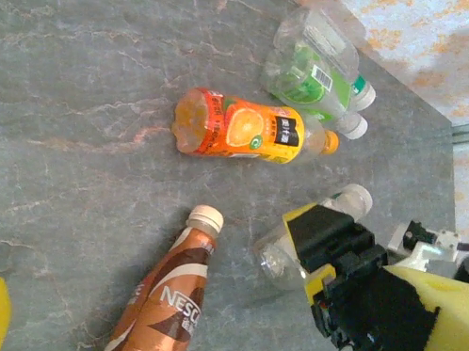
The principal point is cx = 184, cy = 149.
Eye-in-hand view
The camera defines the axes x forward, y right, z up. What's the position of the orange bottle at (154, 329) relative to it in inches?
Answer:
(10.4, -0.8, -5.1)
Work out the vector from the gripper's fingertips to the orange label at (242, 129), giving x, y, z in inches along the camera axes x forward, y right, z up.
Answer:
(9.8, 2.1, 2.1)
